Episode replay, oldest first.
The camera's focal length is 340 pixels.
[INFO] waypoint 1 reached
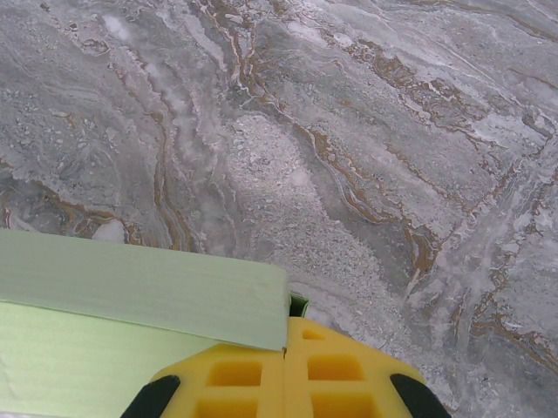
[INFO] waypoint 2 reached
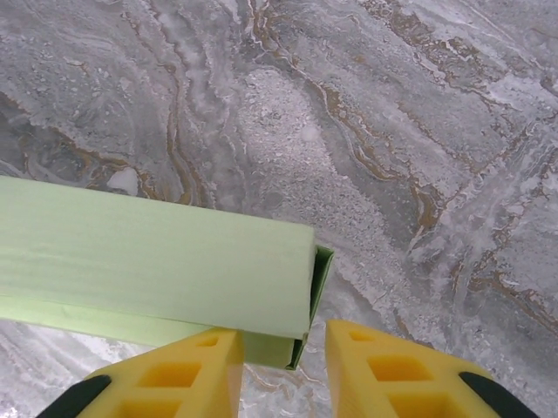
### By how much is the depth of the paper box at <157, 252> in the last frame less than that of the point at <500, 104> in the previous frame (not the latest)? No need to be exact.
169 millimeters

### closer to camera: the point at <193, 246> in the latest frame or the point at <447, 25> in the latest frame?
the point at <193, 246> in the latest frame

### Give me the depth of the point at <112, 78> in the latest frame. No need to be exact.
244 millimeters

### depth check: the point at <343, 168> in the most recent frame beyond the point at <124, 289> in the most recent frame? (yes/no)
yes

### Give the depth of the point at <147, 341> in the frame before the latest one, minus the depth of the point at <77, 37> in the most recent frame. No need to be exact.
-170 millimeters

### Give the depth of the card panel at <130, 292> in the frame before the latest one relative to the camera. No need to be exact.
84 millimeters

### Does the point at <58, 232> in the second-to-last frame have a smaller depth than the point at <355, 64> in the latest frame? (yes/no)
yes

